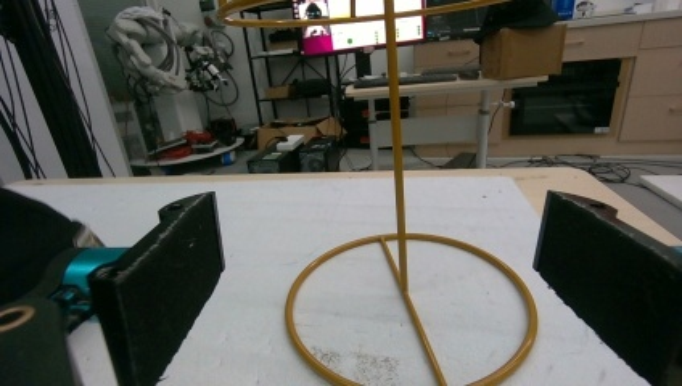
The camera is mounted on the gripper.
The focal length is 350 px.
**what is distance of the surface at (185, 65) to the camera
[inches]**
That's 111.3 inches.

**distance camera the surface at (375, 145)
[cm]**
Its depth is about 187.2 centimetres.

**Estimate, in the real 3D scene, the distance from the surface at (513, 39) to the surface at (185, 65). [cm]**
I'd say 249.8 centimetres.

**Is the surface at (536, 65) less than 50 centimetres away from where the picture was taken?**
No

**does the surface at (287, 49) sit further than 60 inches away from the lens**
Yes

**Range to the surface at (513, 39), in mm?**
About 1269 millimetres from the camera.

